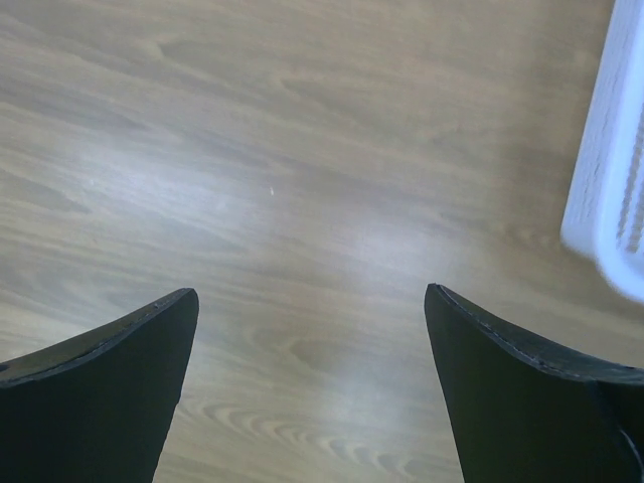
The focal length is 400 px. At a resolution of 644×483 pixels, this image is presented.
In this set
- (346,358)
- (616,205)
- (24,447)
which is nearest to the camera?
(24,447)

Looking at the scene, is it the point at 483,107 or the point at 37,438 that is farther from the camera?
the point at 483,107

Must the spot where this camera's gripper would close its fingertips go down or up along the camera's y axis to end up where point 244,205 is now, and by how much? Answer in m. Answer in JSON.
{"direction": "up", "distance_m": 0.051}

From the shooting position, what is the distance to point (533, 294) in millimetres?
325

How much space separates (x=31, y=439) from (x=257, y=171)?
0.277 m

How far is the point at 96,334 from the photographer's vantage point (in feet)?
0.322

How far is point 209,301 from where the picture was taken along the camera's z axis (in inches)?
12.83

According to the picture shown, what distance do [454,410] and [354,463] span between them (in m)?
0.243

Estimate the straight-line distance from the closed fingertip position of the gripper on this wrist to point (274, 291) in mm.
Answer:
181

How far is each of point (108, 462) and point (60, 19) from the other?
1.241 feet

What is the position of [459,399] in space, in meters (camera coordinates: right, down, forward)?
(0.039, 0.045, 0.114)

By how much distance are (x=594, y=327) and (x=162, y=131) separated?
15.42 inches

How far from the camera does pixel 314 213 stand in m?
0.326

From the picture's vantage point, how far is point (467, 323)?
0.106 m

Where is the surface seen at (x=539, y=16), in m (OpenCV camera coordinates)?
(0.180, -0.191, 0.329)

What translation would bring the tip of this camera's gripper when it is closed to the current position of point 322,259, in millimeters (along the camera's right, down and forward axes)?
(4, -7, 177)

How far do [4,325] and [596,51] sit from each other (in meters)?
0.542

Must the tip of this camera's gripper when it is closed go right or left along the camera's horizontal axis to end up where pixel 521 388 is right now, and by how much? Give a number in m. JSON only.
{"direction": "right", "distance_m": 0.044}

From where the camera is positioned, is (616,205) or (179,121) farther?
(179,121)

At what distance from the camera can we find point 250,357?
0.325m

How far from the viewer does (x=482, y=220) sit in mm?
325

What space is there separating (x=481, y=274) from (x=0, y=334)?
0.401 metres

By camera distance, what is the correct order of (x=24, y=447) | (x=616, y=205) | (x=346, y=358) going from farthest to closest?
(x=346, y=358), (x=616, y=205), (x=24, y=447)

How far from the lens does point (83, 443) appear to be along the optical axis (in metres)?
0.080

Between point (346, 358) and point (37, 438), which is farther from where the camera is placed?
point (346, 358)

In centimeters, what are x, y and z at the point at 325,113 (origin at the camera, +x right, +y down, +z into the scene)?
(0.1, -10.8, 32.7)

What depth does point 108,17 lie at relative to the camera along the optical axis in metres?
0.329
